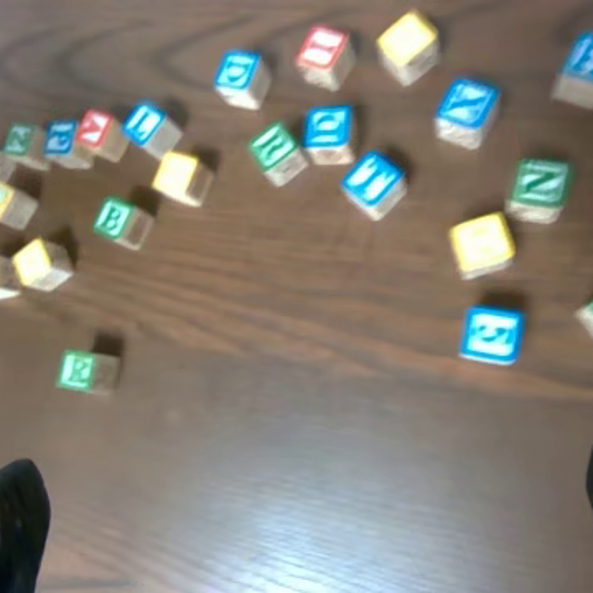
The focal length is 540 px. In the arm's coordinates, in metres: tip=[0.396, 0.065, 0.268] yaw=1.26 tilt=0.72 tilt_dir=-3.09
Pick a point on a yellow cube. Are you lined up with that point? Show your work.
Yellow cube: pixel (481, 241)
Going straight down, the gripper lands at: (424, 442)
Gap right in the picture: about 0.043 m
Gap up in the picture: about 0.124 m
Picture right, in the arm's axes = (cos(yaw), sin(yaw)) = (cos(1.26), sin(1.26)) = (0.306, 0.952)
Picture up, in the arm's axes = (-sin(yaw), cos(yaw)) = (-0.952, 0.306)
Move = gap right * picture right + gap up * picture up = 0.043 * (0.306, 0.952) + 0.124 * (-0.952, 0.306) = (-0.105, 0.079) m
Target = tip + move = (0.396, 0.065) + (-0.105, 0.079) = (0.291, 0.144) m
Length of the move = sqrt((-0.105)^2 + 0.079^2) = 0.131 m
Lined up (within 0.02 m)? 0.131 >= 0.02, so no
